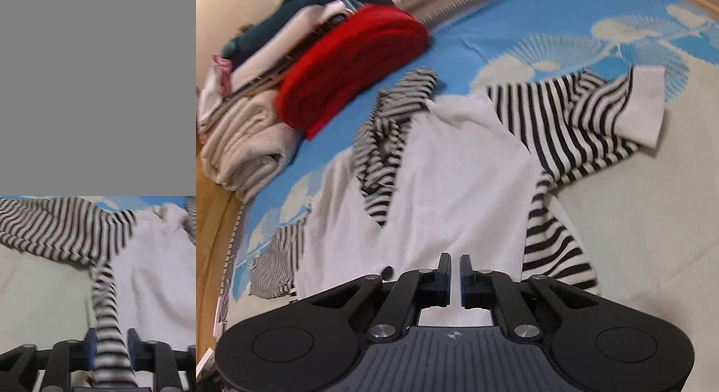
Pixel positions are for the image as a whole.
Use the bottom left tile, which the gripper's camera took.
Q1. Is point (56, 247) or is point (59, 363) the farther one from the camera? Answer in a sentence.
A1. The more distant is point (56, 247).

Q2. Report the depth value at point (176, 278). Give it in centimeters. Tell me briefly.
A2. About 34.2 centimeters from the camera.

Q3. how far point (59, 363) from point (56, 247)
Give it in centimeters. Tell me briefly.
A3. Roughly 27.4 centimeters.

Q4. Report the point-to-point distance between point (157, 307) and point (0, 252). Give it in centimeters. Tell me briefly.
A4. Roughly 28.8 centimeters.

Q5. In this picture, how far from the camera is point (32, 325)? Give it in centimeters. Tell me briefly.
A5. About 26.1 centimeters.

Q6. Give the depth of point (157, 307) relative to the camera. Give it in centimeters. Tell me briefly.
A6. Around 30.5 centimeters.

